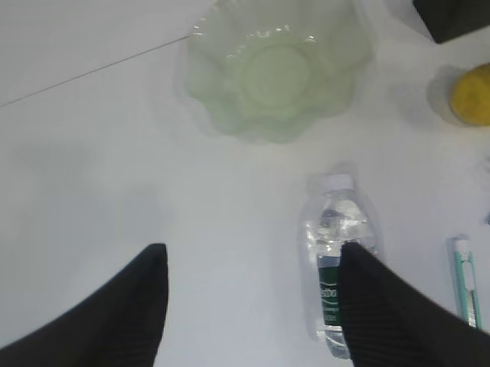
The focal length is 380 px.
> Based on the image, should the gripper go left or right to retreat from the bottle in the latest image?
left
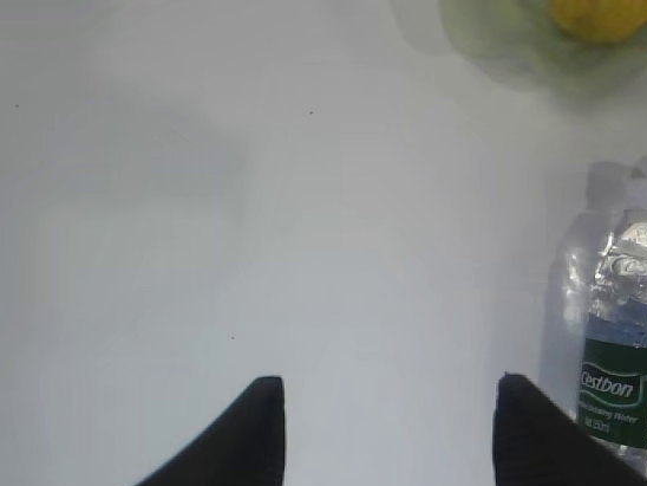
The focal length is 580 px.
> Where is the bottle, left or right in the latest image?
right
